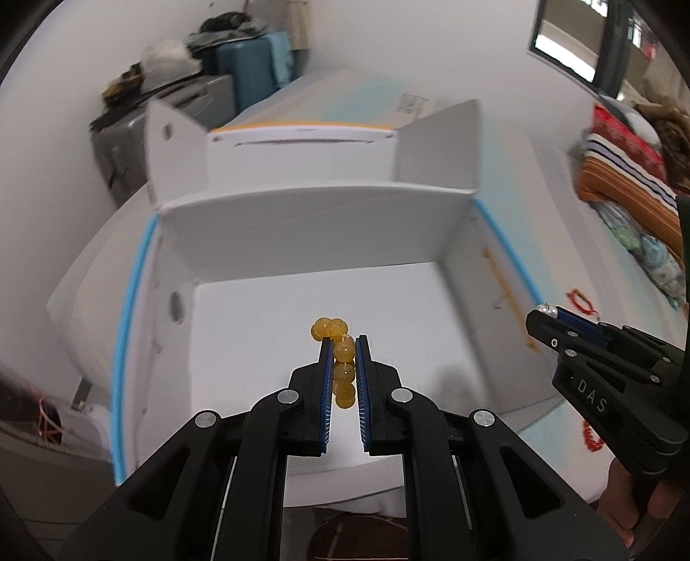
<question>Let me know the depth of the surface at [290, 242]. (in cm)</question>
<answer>It's roughly 27.4 centimetres from the lens.</answer>
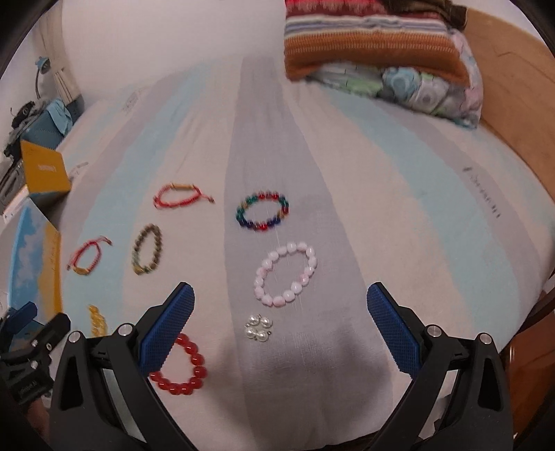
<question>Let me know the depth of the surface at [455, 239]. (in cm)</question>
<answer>It's roughly 24.8 centimetres from the lens.</answer>
